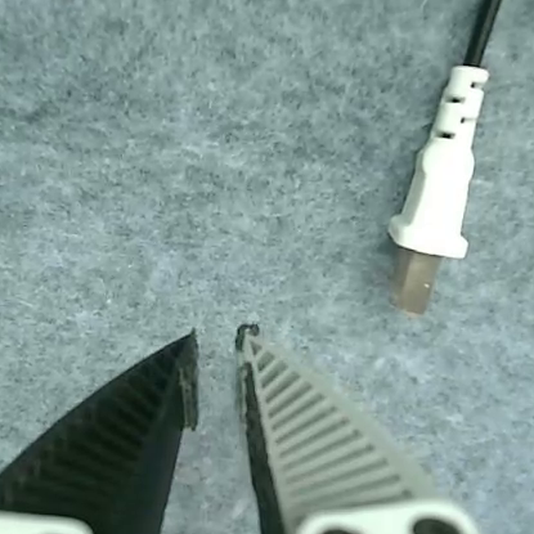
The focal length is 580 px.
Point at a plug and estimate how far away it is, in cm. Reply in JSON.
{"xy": [426, 232], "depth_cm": 12.0}
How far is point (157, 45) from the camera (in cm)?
12.8
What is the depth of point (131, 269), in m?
0.149
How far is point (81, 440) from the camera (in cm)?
9.6
